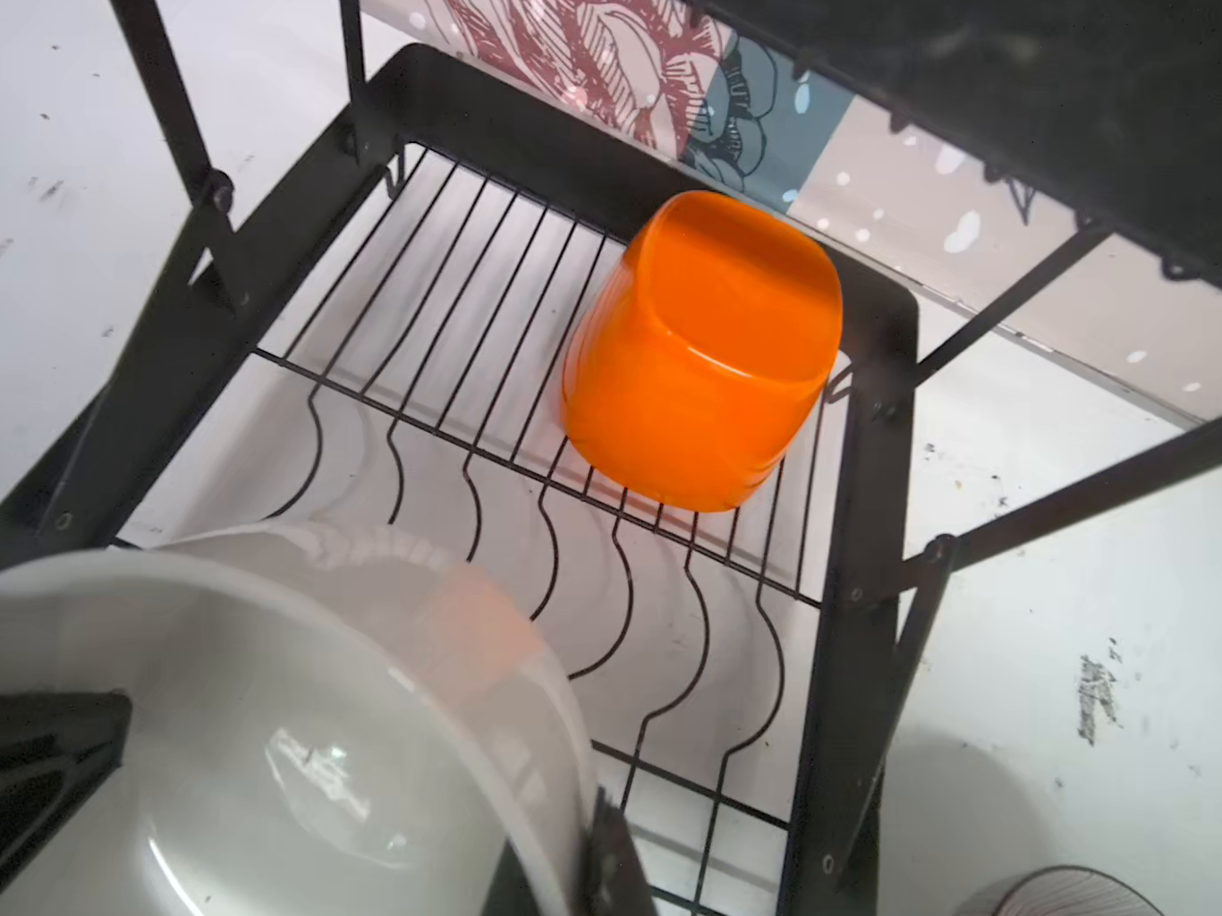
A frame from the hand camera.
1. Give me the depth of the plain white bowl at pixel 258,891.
Maybe 4.8 in.
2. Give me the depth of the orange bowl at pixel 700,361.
Maybe 8.5 in.
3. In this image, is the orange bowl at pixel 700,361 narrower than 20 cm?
Yes
